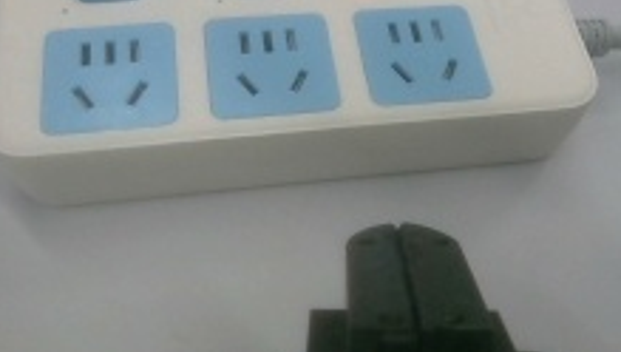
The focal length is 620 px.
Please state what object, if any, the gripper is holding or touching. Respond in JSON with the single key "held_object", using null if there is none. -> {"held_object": null}
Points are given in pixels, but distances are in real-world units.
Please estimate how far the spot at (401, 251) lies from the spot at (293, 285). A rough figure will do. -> 3 inches
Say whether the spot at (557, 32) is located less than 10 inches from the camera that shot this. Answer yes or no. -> yes
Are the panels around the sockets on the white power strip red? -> No, they are not.
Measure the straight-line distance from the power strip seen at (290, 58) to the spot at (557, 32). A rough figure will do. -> 3 inches
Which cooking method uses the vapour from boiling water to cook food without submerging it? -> Steaming
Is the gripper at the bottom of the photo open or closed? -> The gripper appears to be closed.
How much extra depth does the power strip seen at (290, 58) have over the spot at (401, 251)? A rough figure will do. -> 3 inches
